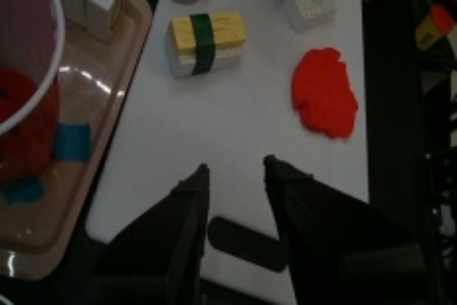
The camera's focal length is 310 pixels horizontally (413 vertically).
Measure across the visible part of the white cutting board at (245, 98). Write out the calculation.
Actual span: about 26.1 cm
Edges: (138, 63), (365, 138)
Span in pixels = sqrt((365 - 138)^2 + (138 - 63)^2) = 239 px
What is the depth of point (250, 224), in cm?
27.8
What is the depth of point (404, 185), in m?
0.367
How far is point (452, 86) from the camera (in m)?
1.836
